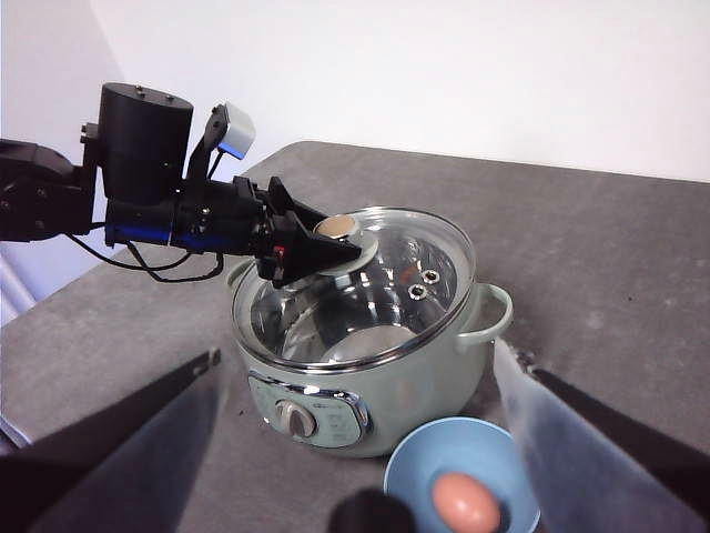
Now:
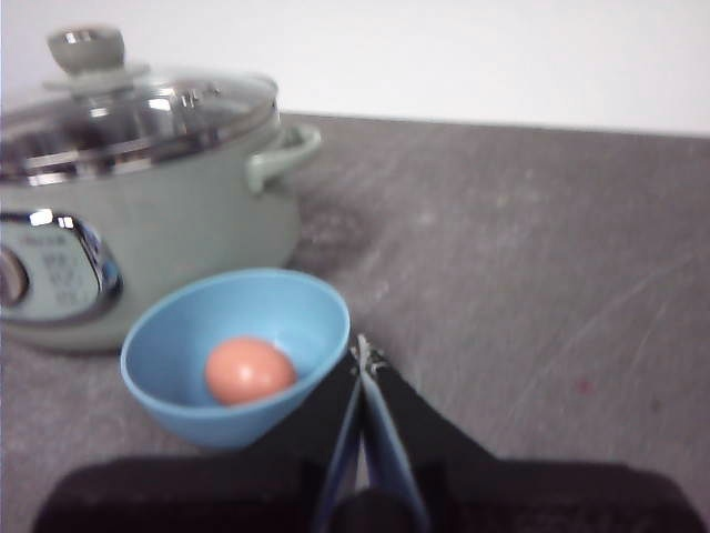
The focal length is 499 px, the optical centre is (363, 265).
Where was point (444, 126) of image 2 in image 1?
[610, 181]
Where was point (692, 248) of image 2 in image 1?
out of view
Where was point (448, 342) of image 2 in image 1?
hidden
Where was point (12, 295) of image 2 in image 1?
[306, 433]
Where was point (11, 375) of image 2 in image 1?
[292, 463]
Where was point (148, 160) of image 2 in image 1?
[394, 355]
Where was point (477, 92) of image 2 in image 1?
[648, 147]
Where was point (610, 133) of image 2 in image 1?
out of view
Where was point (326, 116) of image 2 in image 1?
[488, 162]
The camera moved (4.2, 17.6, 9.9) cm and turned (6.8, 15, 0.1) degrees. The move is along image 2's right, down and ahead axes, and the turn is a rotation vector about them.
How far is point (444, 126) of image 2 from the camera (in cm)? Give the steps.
In image 1: (610, 181)
Lens distortion: small
With the camera's turn undone = (610, 181) rotated by (-6.8, -15, -0.1) degrees = (461, 246)
Disparity in y = 246 - 126 = 120 px
Pixels from centre = 246 - 265 = -19 px
Depth = (focal length * move down - pixels from centre * move ahead) / disparity = (499 * 17.6 - (-19) * 9.9) / 120 = (8782.4 - (-188.1)) / 120 = 8970.5 / 120 = 74.8 cm
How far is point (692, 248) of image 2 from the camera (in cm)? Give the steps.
In image 1: out of view, so can't triangulate
Estimated depth ≈ 41.7 cm
